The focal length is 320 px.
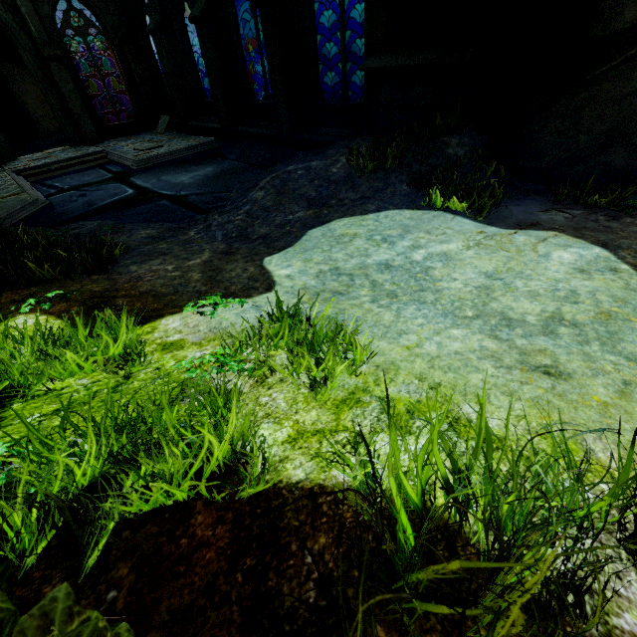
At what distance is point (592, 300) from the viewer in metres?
2.85

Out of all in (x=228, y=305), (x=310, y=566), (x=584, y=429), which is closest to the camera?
(x=310, y=566)

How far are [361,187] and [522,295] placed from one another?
12.3 feet

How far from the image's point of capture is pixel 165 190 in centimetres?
859

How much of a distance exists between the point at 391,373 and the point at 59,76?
1690cm

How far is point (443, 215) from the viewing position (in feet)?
16.3

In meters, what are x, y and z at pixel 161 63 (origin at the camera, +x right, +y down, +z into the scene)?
(-5.81, -9.46, 11.80)

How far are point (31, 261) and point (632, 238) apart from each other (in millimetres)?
7922

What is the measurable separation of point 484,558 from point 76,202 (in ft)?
36.0

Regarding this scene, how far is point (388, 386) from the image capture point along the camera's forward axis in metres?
2.13

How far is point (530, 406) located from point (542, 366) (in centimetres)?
46

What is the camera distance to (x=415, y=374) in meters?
2.25

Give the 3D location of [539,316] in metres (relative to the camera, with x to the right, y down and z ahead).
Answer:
(1.92, -0.02, 2.77)

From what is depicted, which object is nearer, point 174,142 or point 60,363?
point 60,363

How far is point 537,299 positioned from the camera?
302 cm

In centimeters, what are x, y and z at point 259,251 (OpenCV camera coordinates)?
(-90, -103, 486)

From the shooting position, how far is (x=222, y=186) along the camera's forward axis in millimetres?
8414

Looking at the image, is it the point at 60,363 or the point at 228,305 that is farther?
the point at 228,305

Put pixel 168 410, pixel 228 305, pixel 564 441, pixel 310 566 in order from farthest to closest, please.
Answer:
pixel 228 305
pixel 168 410
pixel 564 441
pixel 310 566

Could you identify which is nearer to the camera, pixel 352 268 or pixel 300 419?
pixel 300 419

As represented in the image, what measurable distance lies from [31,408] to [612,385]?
354cm

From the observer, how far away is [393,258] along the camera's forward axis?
4230 mm

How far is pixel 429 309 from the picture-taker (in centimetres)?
319
